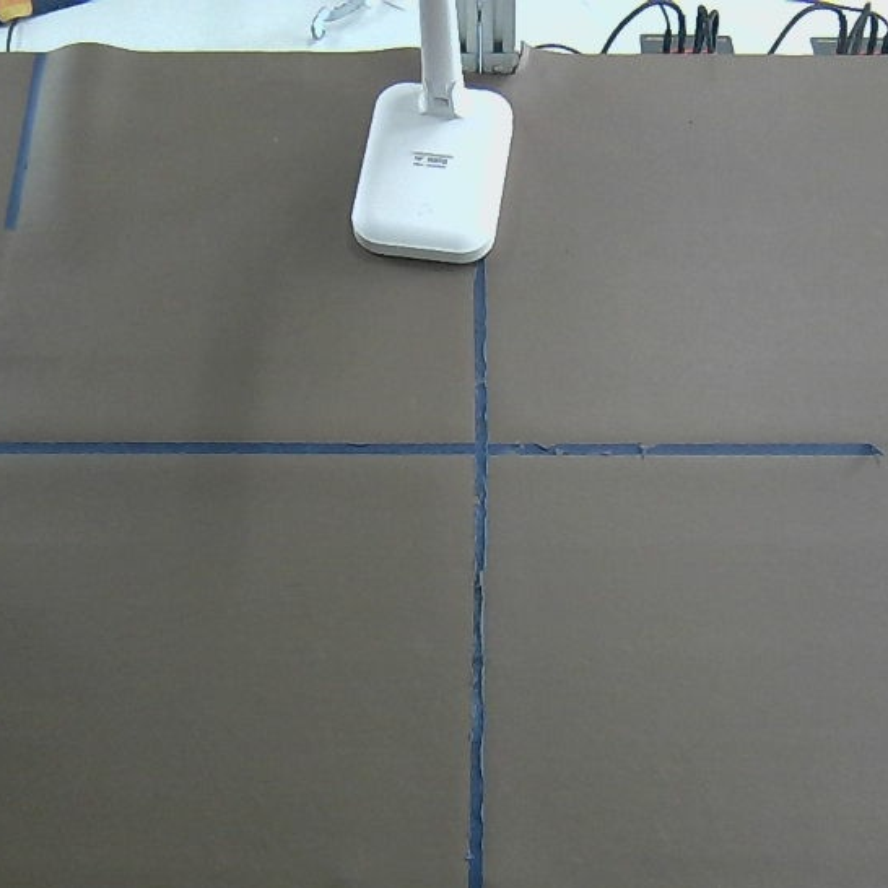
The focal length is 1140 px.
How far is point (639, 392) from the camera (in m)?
0.92
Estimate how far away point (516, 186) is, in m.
0.98
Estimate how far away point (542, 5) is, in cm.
119.0
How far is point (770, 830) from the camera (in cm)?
79.0
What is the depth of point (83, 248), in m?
0.96
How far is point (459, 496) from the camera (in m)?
0.88
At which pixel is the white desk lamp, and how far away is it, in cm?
(430, 186), 95.7 cm
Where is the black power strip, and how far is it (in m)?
(706, 34), 1.109 m
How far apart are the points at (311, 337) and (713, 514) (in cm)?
35.6
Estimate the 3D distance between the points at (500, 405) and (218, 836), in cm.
39.2
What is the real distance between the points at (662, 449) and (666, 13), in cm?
54.2
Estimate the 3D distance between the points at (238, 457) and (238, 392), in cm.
5.8
